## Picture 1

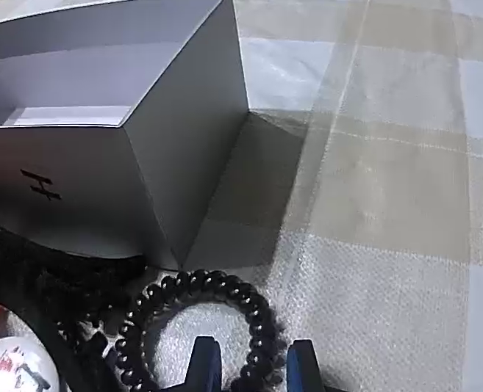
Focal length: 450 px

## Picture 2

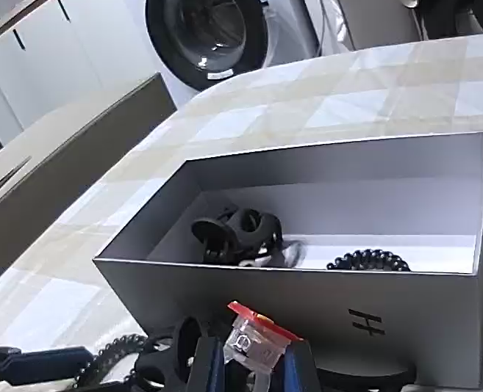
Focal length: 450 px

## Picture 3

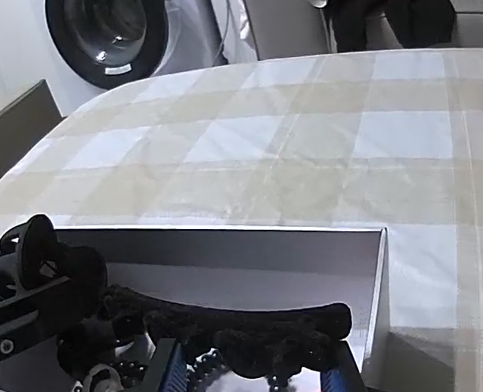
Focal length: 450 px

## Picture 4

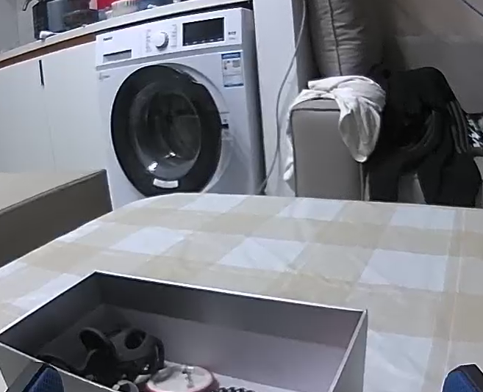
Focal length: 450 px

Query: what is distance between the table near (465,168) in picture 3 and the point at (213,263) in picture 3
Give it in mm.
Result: 189 mm
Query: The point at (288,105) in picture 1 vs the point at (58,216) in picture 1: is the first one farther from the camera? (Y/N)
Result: Y
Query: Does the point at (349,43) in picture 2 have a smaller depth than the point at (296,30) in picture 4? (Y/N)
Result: Y
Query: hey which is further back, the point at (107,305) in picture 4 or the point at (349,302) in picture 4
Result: The point at (349,302) in picture 4
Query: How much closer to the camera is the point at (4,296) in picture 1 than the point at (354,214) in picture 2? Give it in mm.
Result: 103 mm
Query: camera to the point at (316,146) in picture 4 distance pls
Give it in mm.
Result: 1131 mm
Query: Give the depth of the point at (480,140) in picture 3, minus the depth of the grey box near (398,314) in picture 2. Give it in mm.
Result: 159 mm
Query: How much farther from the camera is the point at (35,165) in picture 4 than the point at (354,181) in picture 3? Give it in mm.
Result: 1661 mm
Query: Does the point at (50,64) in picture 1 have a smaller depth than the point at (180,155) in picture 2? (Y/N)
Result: Y
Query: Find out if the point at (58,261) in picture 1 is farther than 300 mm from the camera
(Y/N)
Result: N
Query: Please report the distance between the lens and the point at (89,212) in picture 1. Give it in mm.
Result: 147 mm
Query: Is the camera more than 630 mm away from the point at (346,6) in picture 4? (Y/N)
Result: Y
